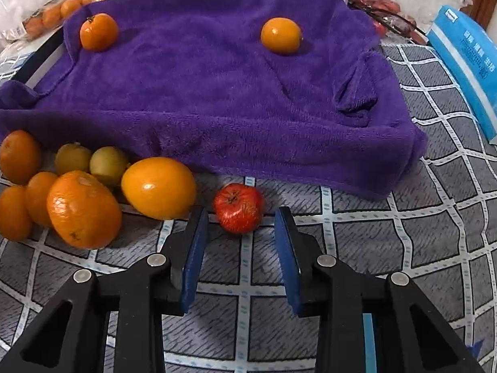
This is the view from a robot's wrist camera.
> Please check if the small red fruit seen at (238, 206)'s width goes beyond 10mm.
Yes
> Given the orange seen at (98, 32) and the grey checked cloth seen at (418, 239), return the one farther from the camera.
The orange
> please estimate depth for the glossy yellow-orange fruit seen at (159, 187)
10.9cm
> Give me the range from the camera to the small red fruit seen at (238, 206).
11.1cm
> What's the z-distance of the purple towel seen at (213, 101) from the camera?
16.8cm
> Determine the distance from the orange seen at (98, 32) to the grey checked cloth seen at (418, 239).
30.6cm
